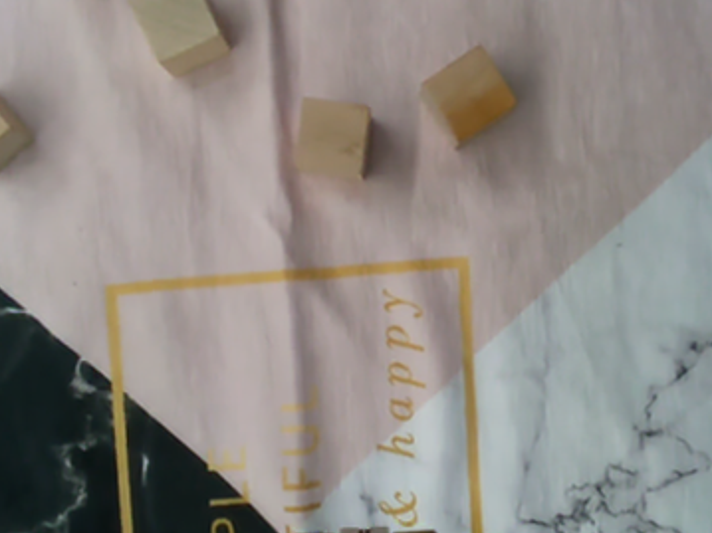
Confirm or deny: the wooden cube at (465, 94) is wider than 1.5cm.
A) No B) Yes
B) Yes
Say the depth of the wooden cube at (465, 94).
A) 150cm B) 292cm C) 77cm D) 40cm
D) 40cm
